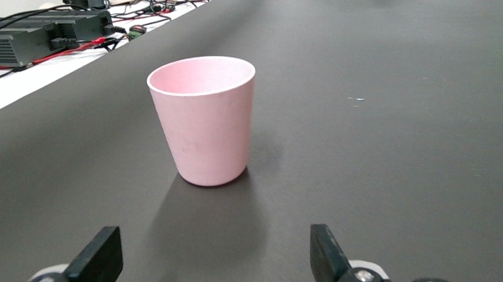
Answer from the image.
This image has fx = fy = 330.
camera view, up or down, to get the fingers pointed at the cup
(a) up (b) down
Answer:
a
What's the lateral misalignment of the cup relative to the jaws?
Answer:
left: 0.012 meters
By how much should the gripper move forward to bring its tips level with the cup?
(a) 0.028 meters (b) 0.052 meters
Answer:
b
